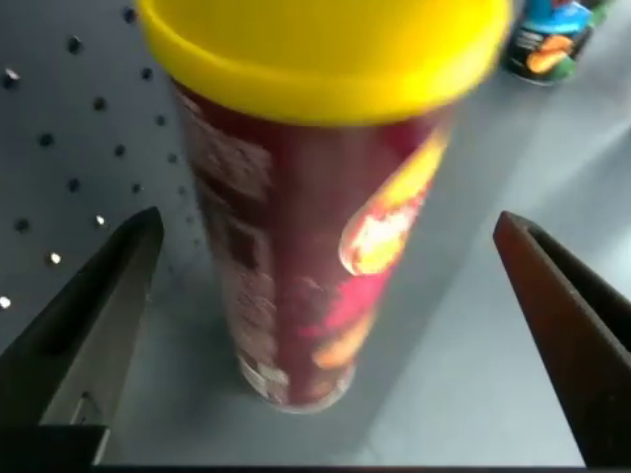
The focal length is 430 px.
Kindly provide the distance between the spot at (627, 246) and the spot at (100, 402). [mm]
Around 352 millimetres.
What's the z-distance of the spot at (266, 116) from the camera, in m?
The depth is 0.075 metres.
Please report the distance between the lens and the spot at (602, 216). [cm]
Close to 33.0 centimetres.
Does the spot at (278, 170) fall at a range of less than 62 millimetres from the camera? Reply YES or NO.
NO
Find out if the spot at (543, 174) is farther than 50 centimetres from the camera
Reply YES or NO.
NO
